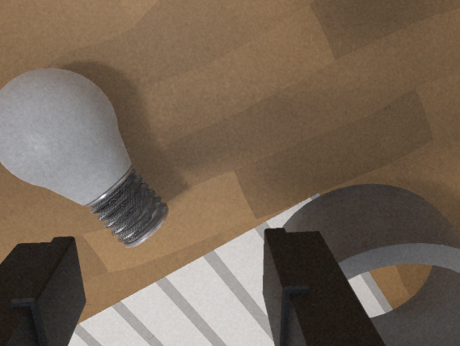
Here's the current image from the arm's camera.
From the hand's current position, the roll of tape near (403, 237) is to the right.
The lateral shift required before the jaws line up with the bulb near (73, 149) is 1.4 inches to the left.
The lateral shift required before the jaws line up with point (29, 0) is 2.4 inches to the left.
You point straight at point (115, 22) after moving 1.0 inches to the left and 2.5 inches up.
